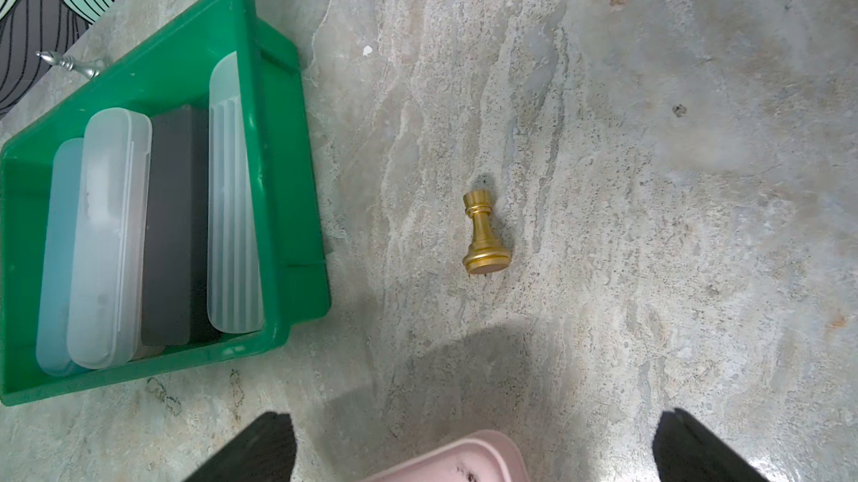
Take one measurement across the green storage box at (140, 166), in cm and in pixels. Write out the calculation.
Physical span ≈ 23.6 cm
Edge pixels: (125, 56), (168, 370)
Span in the image = √((168 − 125)² + (370 − 56)²) = 317 px
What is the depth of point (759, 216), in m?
0.19
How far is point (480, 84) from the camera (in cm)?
25.1
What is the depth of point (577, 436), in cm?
21.4
